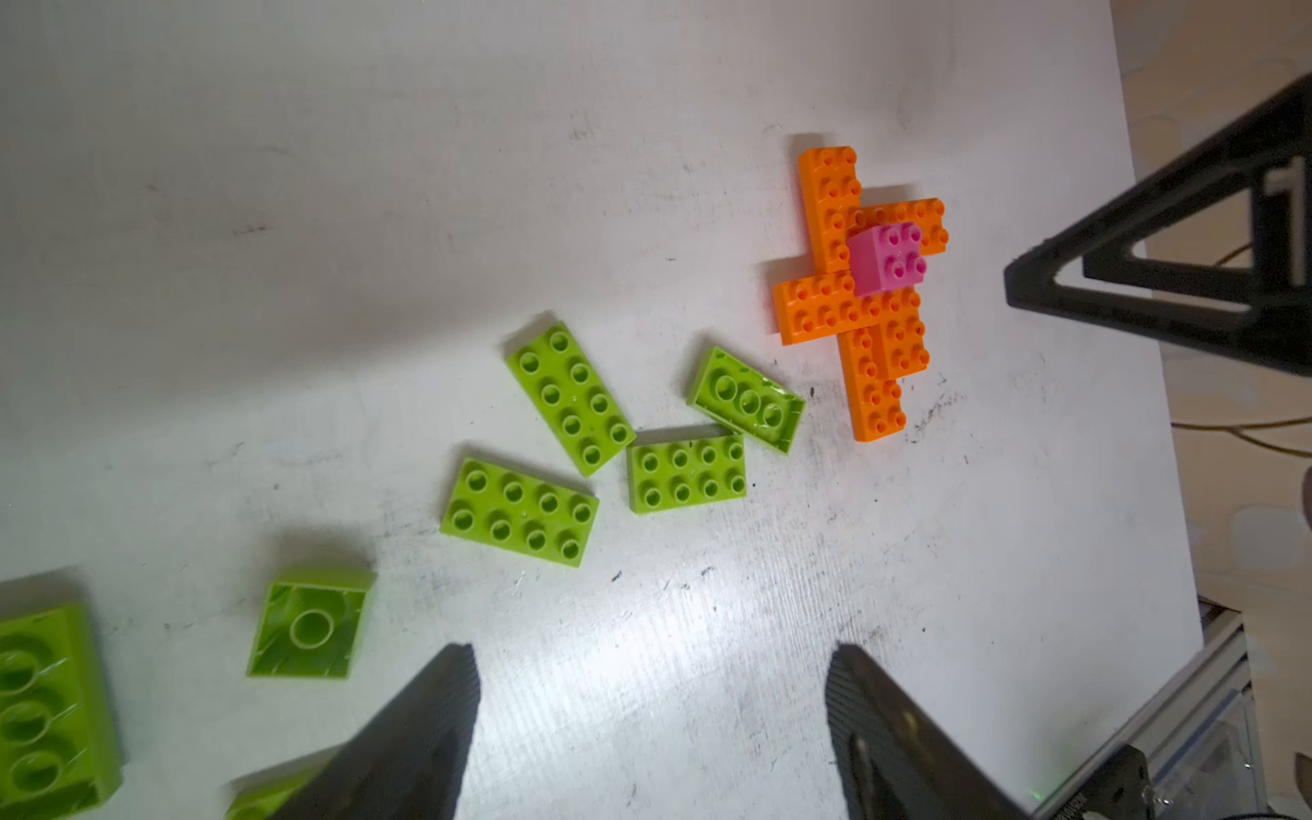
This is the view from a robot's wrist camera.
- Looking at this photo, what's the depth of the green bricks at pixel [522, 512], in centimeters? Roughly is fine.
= 20
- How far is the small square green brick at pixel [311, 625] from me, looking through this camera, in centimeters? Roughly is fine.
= 17
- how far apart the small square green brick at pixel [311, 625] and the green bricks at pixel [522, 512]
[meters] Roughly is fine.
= 0.08
